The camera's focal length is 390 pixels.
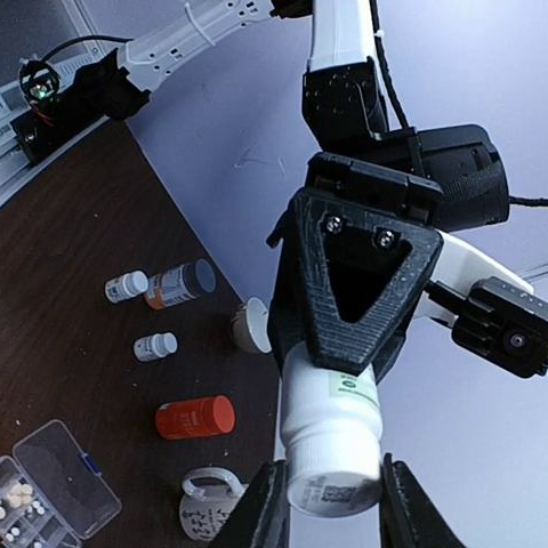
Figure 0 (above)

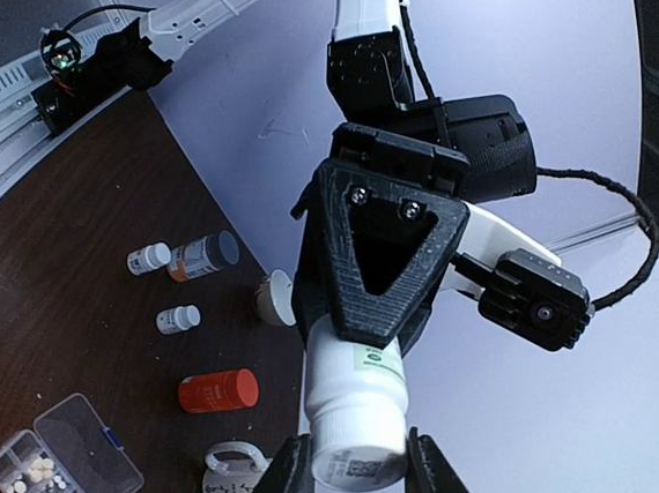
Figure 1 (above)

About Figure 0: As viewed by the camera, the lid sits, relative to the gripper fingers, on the left.
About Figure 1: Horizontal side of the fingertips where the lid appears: left
